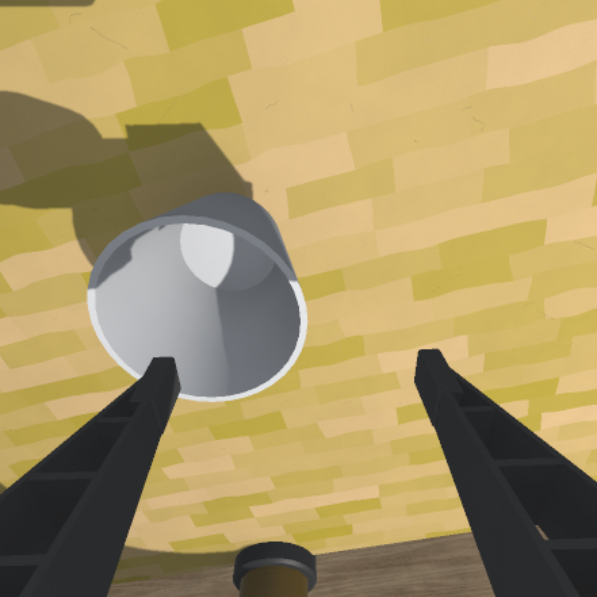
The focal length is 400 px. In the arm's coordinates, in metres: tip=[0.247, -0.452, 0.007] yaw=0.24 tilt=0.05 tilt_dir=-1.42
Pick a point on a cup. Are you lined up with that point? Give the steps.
Cup: pixel (202, 298)
Going straight down, the gripper lands at: (297, 285)
Error right in the image ~ -0.058 m
Error up in the image ~ -0.041 m
Image right, in the arm's axes = (cos(yaw), sin(yaw)) = (cos(0.24), sin(0.24)) = (0.971, 0.238)
Image up, in the arm's axes = (-sin(yaw), cos(yaw)) = (-0.238, 0.971)
Move = error right * image right + error up * image up = -0.058 * (0.971, 0.238) + (-0.041) * (-0.238, 0.971) = (-0.047, -0.054) m
Target = tip + move = (0.247, -0.452) + (-0.047, -0.054) = (0.200, -0.506) m
Distance to move = sqrt((-0.047)**2 + (-0.054)**2) = 0.072 m
Lined up (within 0.02 m)? 0.072 >= 0.02, so no
